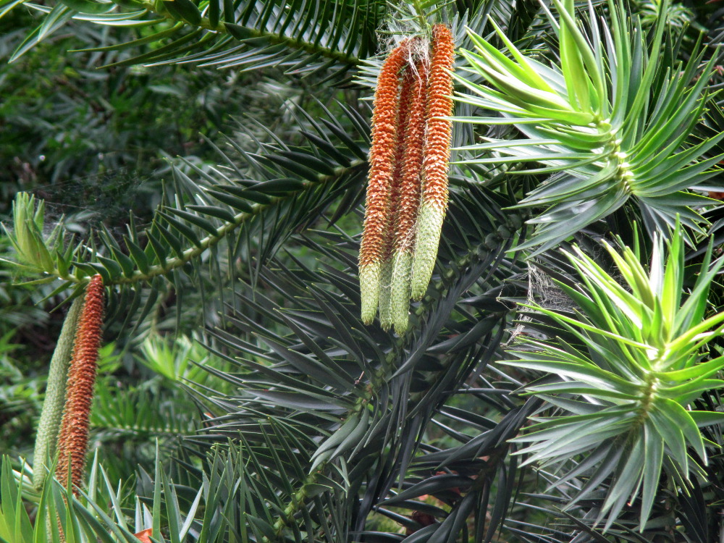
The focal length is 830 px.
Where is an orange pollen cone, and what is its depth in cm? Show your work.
Pixel: (80, 386)
Endpoints: (66, 483), (97, 275)
Span in the image = √((97 − 66)² + (483 − 275)²) = 210 px
Real span ≈ 8.3 cm
Distance = focal length × real span ÷ span in the image = 830 × 8.3 ÷ 210 = 32.8 cm
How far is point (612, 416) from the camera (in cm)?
23.0
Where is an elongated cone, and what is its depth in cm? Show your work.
Pixel: (381, 177)
Endpoints: (365, 323), (396, 47)
Span in the image = √((396 − 365)² + (323 − 47)²) = 278 px
Real span ≈ 9.0 cm
Distance = focal length × real span ÷ span in the image = 830 × 9.0 ÷ 278 = 26.9 cm
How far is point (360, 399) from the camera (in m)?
0.31
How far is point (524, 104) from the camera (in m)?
0.24
